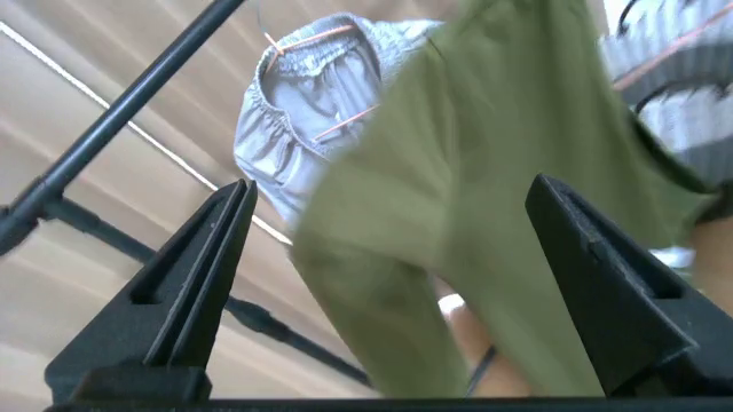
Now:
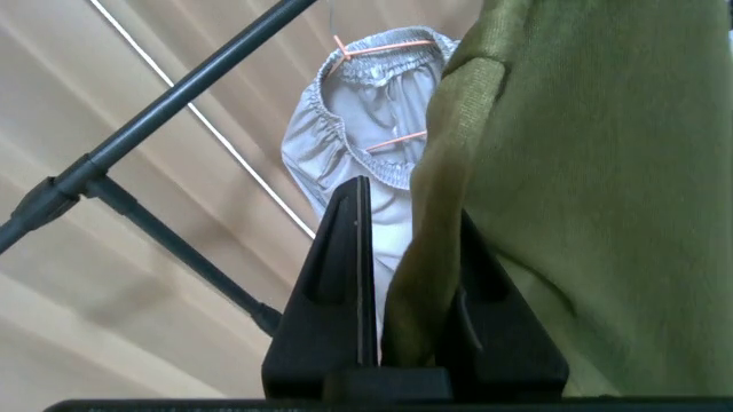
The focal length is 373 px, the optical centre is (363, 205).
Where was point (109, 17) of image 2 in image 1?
[30, 48]
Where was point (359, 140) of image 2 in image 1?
[306, 131]
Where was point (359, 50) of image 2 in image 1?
[290, 44]
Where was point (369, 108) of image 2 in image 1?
[310, 99]
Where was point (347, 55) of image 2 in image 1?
[280, 50]
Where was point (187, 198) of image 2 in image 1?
[146, 219]
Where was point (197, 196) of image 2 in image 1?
[156, 215]
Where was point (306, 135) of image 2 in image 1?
[255, 134]
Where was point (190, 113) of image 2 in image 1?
[134, 133]
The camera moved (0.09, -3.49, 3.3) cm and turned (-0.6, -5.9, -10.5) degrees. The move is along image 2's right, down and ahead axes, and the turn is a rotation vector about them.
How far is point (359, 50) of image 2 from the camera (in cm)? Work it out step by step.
Match in image 1: (290, 44)
Lens distortion: small
Corrected for the turn = (290, 44) rotated by (0.6, 5.9, 10.5) degrees = (359, 34)
Parallax in y = 34 - 50 = -16 px
Pixels from centre = 34 - 205 = -171 px
Depth = (focal length * move down - pixels from centre * move ahead) / parallax = (373 * (-3.49) - (-171) * 3.3) / (-16) = (-1301.77 - (-564.3)) / (-16) = -737.47 / (-16) = 46.1 cm
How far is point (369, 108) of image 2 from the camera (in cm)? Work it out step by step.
Match in image 1: (310, 99)
Lens distortion: small
Corrected for the turn = (310, 99) rotated by (0.6, 5.9, 10.5) degrees = (369, 91)
Parallax in y = 91 - 108 = -17 px
Pixels from centre = 91 - 205 = -114 px
Depth = (focal length * move down - pixels from centre * move ahead) / parallax = (373 * (-3.49) - (-114) * 3.3) / (-17) = (-1301.77 - (-376.2)) / (-17) = -925.57 / (-17) = 54.4 cm
